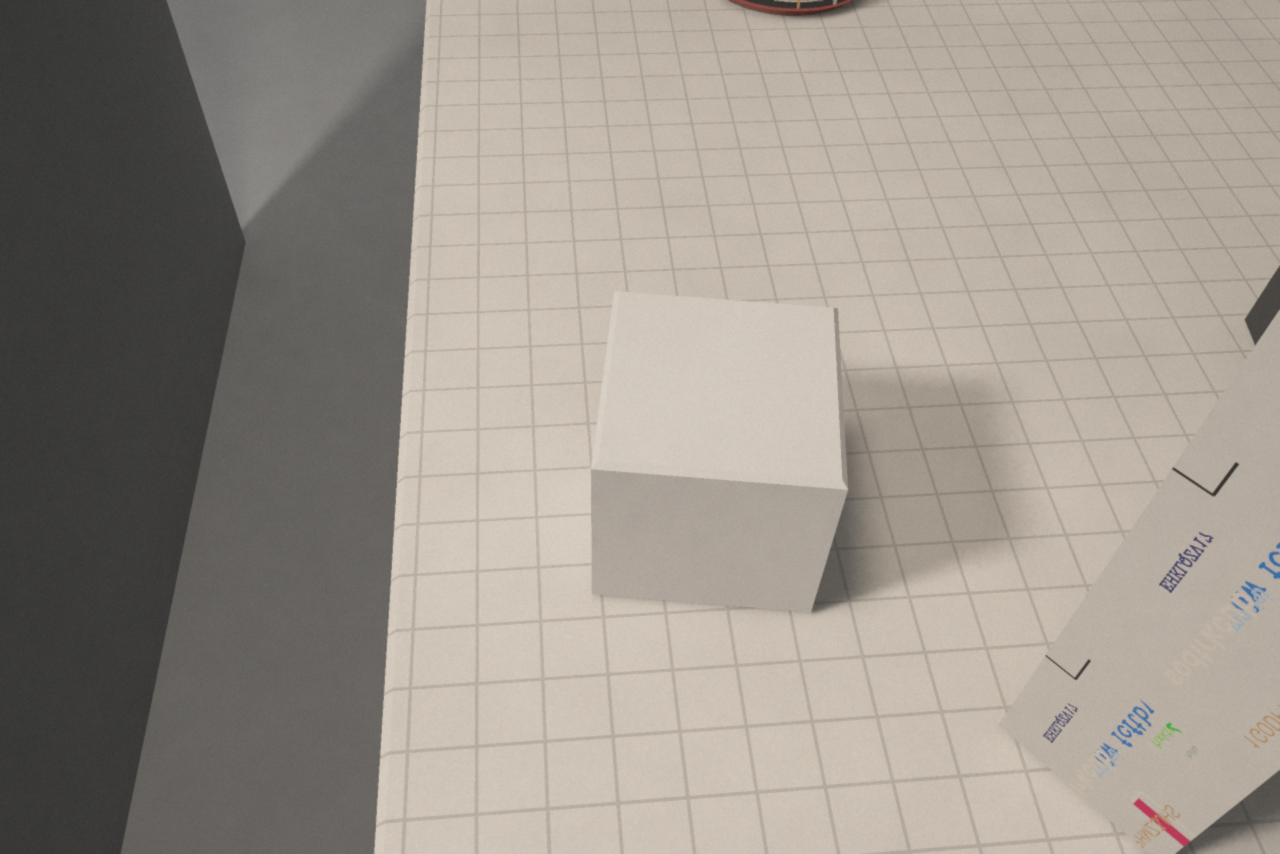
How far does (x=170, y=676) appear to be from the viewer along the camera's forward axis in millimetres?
1043

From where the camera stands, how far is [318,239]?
1441mm

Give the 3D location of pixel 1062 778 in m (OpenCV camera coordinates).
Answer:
(0.080, 0.066, 0.206)

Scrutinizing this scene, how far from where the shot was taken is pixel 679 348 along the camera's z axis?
212mm

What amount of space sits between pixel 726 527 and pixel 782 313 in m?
0.046

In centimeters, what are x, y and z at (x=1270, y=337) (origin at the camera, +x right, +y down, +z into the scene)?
(7.4, -1.0, 12.8)

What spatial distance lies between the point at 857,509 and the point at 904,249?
9.1cm

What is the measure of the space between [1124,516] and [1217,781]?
0.271 ft

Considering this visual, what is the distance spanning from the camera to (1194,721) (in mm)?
171

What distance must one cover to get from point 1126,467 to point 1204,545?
0.110 metres

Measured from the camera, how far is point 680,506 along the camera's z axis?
20.1 cm

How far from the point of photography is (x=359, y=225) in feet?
4.793

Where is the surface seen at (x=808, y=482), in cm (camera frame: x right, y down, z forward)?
(3.0, 1.0, 19.3)

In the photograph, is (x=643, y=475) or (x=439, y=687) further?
(x=439, y=687)

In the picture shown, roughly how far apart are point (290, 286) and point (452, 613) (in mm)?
1246

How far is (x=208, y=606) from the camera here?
1.092 metres

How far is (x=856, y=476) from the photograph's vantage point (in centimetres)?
25.1

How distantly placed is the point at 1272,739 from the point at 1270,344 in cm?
6.7

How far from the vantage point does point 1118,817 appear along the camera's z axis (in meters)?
0.199
